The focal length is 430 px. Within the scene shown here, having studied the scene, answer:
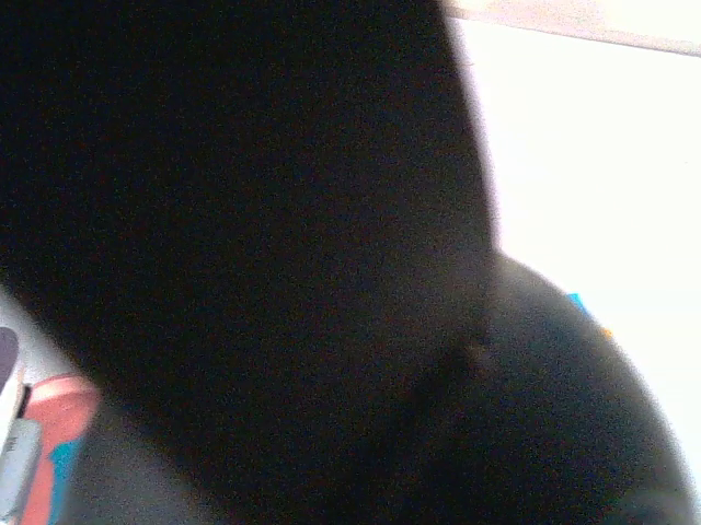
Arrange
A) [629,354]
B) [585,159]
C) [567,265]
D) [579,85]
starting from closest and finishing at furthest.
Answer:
1. [629,354]
2. [567,265]
3. [585,159]
4. [579,85]

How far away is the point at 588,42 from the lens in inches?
15.33

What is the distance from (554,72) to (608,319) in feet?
0.756

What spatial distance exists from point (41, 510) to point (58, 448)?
3.2 centimetres

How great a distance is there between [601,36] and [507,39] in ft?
0.271

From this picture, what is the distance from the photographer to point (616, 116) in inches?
13.62

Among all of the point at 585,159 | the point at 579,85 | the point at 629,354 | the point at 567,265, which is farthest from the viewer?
the point at 579,85

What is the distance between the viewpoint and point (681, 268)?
28.1 centimetres

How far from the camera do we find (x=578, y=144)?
337 millimetres

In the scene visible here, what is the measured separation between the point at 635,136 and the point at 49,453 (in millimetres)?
467

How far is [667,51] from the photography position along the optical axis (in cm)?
37.4

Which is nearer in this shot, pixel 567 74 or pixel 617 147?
pixel 617 147

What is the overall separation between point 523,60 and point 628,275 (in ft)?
0.721

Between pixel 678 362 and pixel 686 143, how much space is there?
0.585 ft

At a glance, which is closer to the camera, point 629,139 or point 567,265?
point 567,265

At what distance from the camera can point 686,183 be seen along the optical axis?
0.311 metres

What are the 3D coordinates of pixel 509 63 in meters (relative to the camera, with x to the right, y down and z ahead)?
(0.146, -0.180, 0.387)

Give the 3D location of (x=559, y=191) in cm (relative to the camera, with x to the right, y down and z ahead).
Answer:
(15.7, -5.3, 31.8)

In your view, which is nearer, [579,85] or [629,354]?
[629,354]

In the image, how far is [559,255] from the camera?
0.295 meters

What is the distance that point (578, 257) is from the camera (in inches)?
11.51

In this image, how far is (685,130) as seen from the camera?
0.332m

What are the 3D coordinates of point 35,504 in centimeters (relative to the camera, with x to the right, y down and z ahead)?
(-17.9, 13.9, 24.5)
